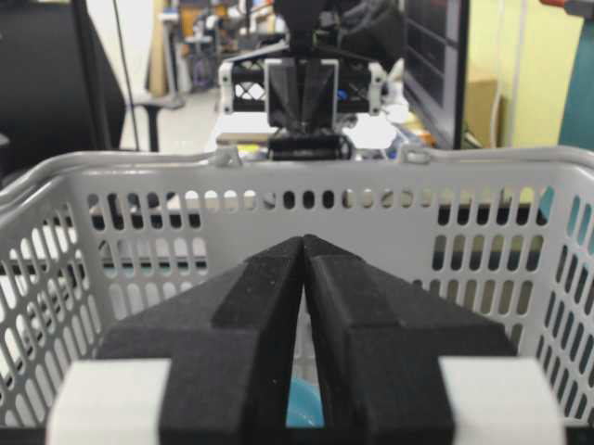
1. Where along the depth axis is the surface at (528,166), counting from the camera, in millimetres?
420 millimetres
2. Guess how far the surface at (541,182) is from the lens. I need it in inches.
16.7 inches
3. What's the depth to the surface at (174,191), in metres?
0.435 metres
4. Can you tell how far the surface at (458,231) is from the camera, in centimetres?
44.8 centimetres
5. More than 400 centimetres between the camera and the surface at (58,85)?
nope
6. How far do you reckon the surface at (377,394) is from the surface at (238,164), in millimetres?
363 millimetres
